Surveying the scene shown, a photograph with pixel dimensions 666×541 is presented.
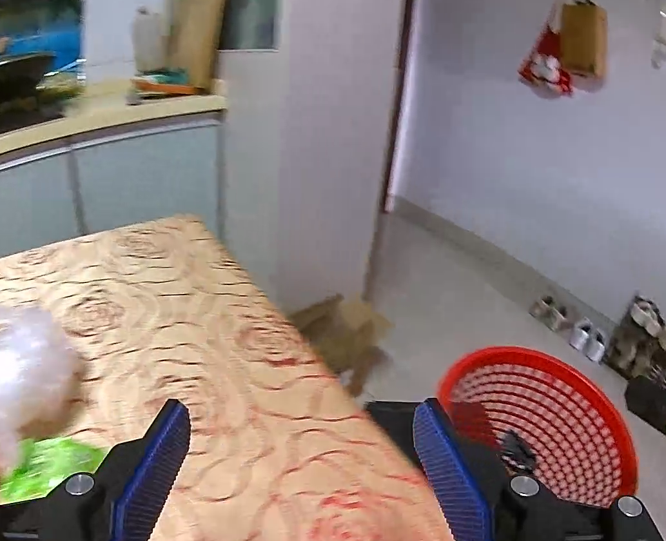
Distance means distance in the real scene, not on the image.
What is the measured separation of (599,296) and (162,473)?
1.981 meters

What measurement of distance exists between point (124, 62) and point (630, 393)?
153.3 centimetres

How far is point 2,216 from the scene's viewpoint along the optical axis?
0.658 m

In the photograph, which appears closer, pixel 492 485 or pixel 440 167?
pixel 492 485

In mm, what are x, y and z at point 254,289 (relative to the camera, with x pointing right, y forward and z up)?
(-76, 384, -19)

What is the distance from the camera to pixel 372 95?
86.1cm

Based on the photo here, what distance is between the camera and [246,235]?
3.284 ft

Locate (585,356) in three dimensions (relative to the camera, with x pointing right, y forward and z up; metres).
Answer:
(1.088, 1.426, -0.335)

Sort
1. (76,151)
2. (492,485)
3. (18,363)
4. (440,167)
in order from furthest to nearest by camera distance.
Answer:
1. (440,167)
2. (76,151)
3. (18,363)
4. (492,485)

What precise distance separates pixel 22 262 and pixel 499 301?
175.3 centimetres

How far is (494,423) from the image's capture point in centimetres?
38.7

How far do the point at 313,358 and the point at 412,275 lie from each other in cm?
154.6

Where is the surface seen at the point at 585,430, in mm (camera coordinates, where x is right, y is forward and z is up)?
(259, 319, -152)

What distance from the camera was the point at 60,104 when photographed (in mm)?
884

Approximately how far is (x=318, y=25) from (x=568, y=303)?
1638 mm

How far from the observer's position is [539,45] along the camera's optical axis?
1.405 metres

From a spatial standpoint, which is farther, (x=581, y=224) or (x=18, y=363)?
(x=581, y=224)

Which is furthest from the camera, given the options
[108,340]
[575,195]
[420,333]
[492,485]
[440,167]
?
[440,167]

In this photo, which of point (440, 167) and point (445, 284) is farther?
point (440, 167)

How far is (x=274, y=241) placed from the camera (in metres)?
0.907

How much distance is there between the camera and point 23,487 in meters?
0.150

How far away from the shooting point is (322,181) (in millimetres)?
896

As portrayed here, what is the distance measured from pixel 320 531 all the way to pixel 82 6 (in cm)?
152.0
